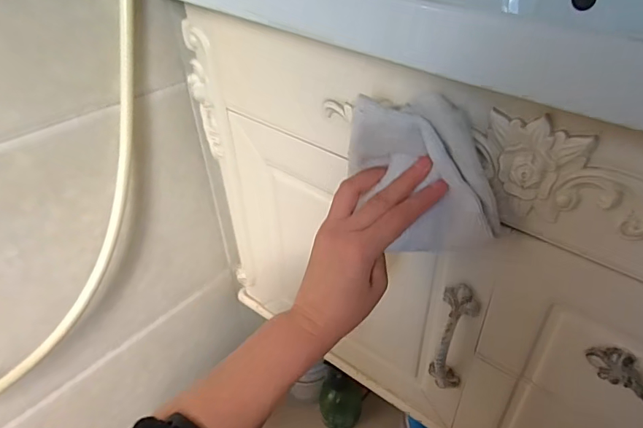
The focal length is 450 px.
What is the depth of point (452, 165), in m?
0.309
